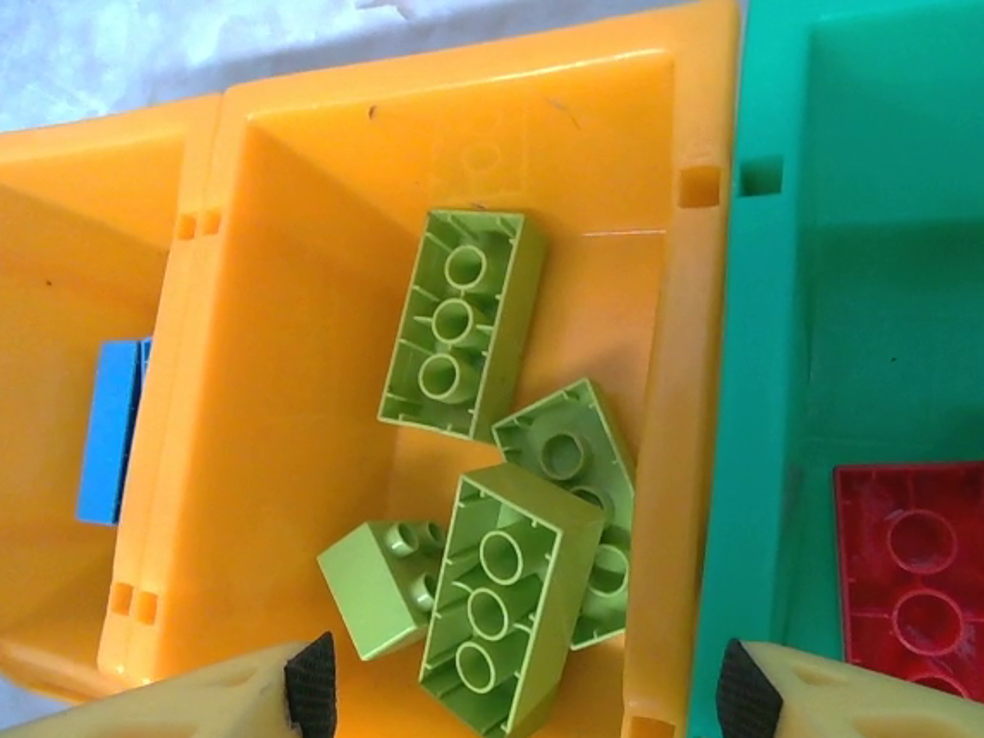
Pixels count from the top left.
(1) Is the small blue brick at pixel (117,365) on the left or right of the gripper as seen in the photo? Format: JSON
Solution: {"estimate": "left"}
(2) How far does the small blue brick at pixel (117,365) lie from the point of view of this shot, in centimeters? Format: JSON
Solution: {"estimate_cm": 23.5}
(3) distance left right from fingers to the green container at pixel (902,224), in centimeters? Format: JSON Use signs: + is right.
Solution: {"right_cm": 9.3}
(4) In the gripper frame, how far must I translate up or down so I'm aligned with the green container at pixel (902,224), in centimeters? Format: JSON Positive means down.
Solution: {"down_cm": -4.4}
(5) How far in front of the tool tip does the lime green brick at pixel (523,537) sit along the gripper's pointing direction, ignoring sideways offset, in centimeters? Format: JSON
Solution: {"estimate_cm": 6.4}
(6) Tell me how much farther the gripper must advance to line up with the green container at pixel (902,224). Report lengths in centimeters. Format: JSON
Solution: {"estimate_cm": 10.0}
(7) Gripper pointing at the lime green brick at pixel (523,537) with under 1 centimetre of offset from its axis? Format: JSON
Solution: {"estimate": false}
